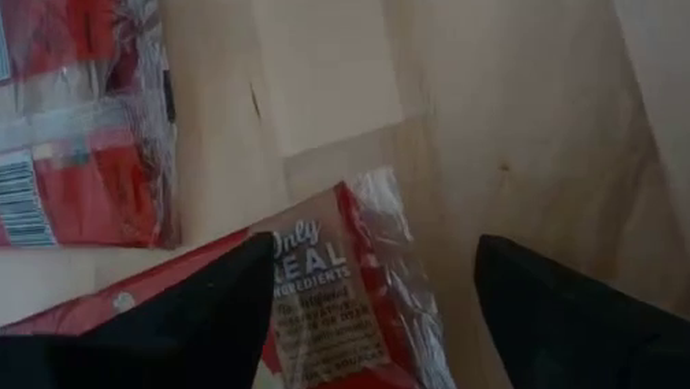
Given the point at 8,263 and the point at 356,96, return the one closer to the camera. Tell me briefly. Going with the point at 356,96.
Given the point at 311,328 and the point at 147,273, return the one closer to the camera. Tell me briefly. Going with the point at 311,328.
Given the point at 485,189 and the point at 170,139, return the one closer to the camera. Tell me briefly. Going with the point at 485,189.
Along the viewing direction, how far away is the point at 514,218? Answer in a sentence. It's about 94mm away.
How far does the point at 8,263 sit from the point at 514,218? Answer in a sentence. That's roughly 188mm.
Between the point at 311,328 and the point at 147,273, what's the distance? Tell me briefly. Best guess: 54mm.
